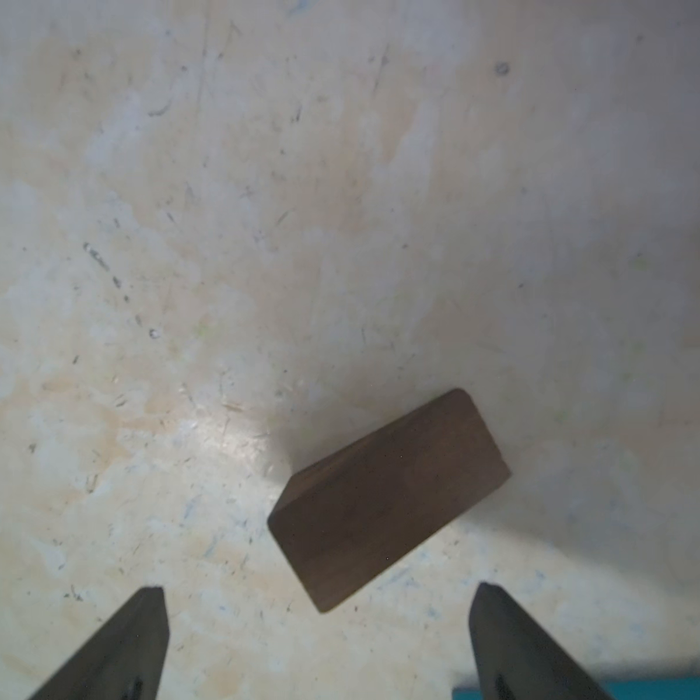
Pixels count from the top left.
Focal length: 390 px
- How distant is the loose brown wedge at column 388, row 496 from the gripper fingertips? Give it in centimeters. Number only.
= 2.7
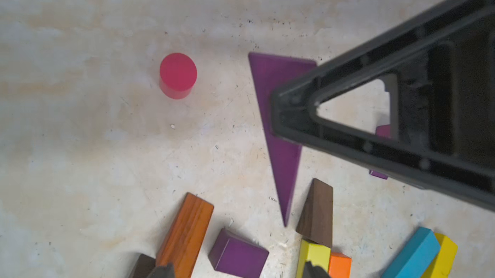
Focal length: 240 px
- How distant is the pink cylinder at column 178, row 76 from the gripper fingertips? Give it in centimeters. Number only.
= 14.5
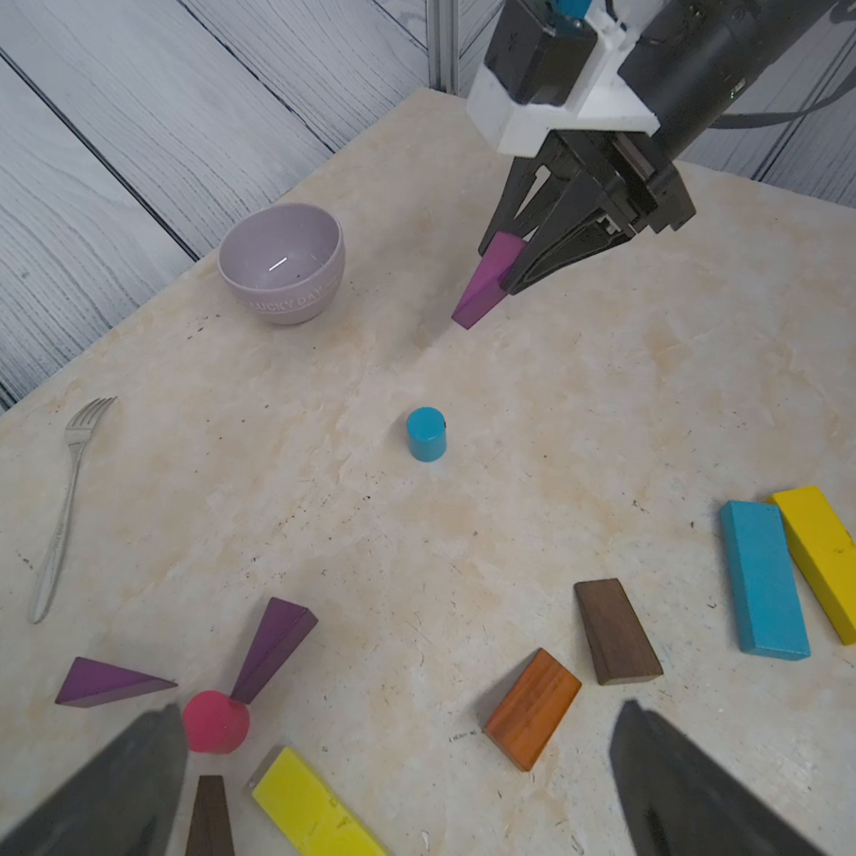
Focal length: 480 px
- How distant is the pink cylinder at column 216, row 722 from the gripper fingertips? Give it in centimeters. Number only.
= 21.4
